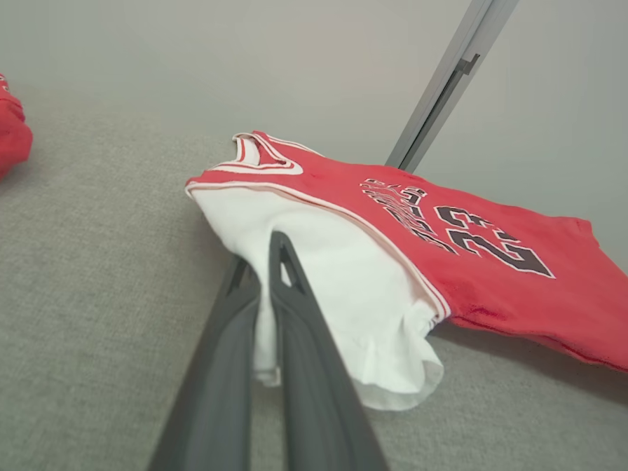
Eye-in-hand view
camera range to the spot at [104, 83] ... 597 millimeters.
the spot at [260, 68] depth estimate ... 590 millimeters.
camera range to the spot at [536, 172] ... 720 millimeters.
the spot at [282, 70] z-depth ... 593 millimeters.
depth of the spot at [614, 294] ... 304 millimeters.
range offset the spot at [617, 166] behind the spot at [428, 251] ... 475 millimeters.
